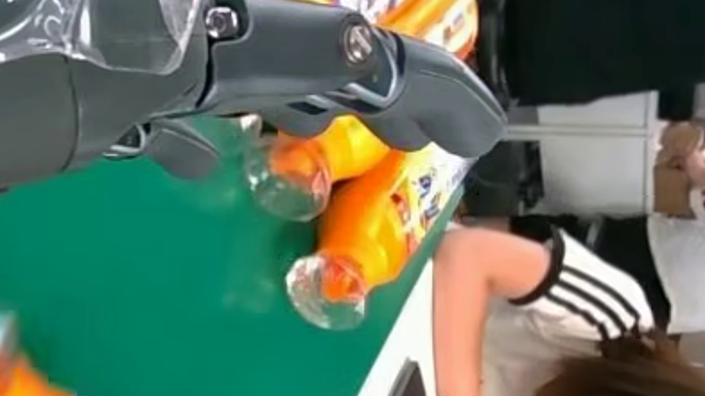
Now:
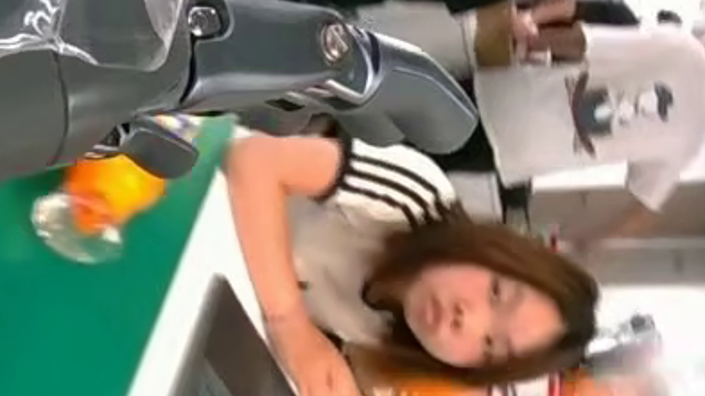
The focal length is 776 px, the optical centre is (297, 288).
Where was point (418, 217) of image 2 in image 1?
[612, 340]
